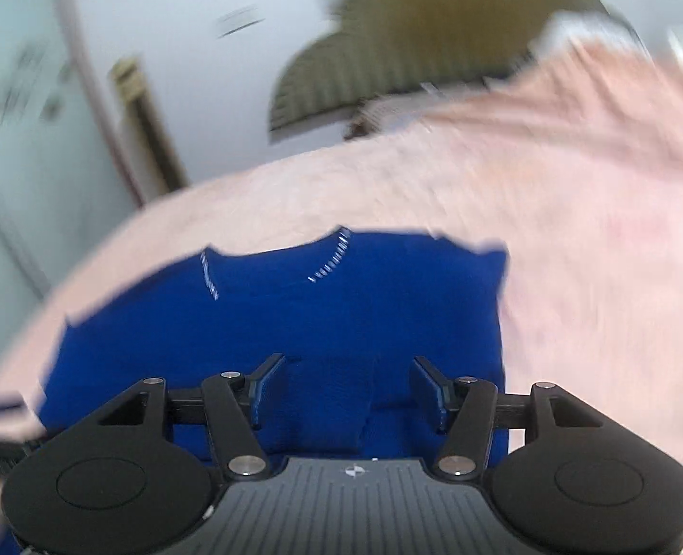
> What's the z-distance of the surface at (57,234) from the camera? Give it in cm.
94.2 cm
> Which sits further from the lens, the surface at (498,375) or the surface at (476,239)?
the surface at (476,239)
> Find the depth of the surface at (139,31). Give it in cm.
110.6 cm
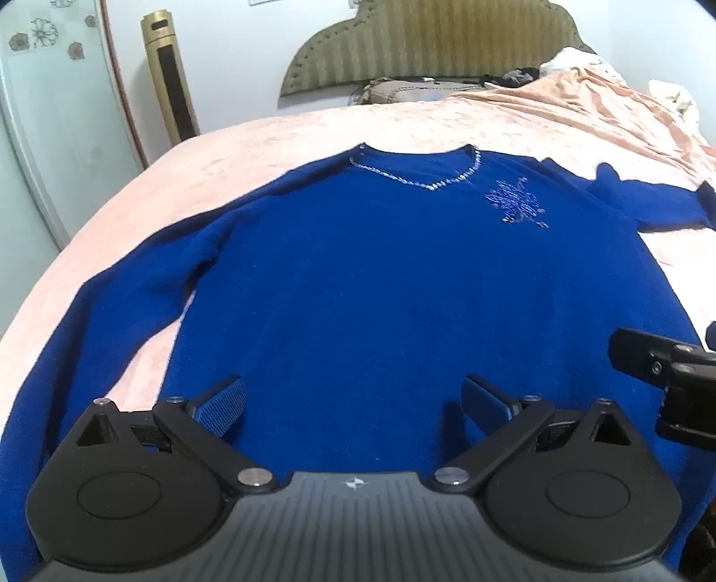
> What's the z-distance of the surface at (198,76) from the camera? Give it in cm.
115.0 cm
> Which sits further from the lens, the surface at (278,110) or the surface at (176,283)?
the surface at (278,110)
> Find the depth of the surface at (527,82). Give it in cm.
96.5 cm
